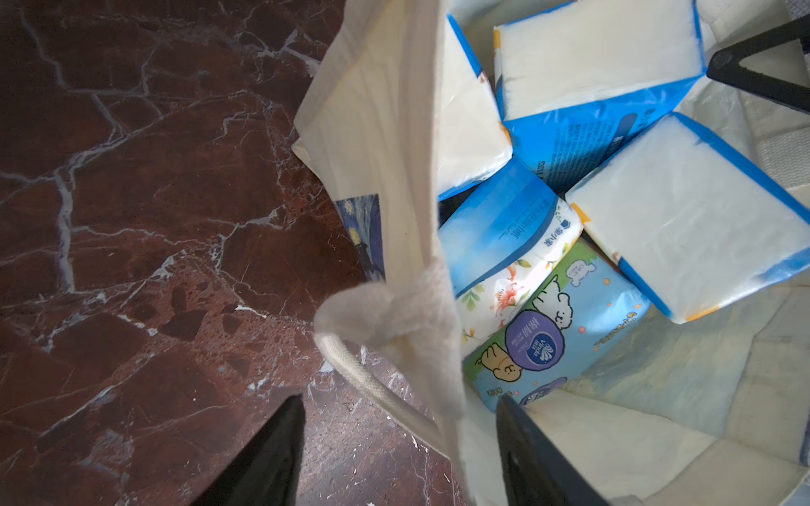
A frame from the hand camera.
1. The blue-and-white tissue pack at (x=597, y=64) — how much sideways and how much up or down to line up?
(A) 0.10 meters left, 0.10 meters down (B) 0.10 meters left, 0.10 meters up (C) 0.10 meters right, 0.10 meters down (D) 0.10 meters right, 0.10 meters up
D
2. Exercise: find the lateral displacement from the fingertips to the cartoon-print pack at (x=586, y=306).
(A) 0.12 meters right (B) 0.12 meters left
A
3. Would a 0.05 meters advance of the TCP along its approach vector fall short of the blue-and-white tissue pack at (x=597, y=64)?
(A) Yes (B) No
A
4. 0.1 meters forward along the gripper axis — would that still leave it short of the cartoon-print pack at (x=586, y=306)?
(A) No (B) Yes
A
